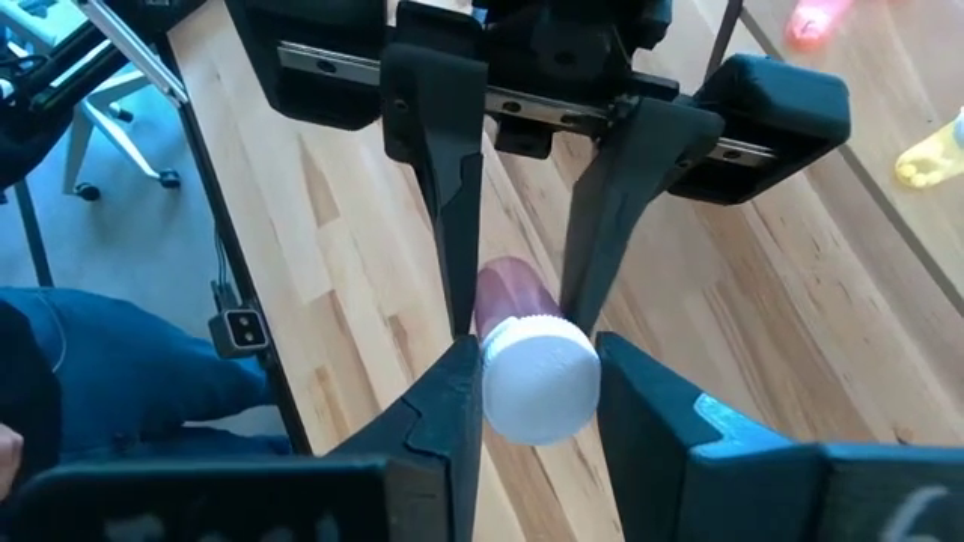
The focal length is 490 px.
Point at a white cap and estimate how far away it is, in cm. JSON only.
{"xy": [539, 369], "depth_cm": 10.0}
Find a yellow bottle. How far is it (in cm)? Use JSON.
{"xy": [931, 160], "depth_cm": 24.6}
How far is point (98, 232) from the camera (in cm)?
178.7
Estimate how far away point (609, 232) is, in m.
0.14
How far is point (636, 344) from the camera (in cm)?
43.3
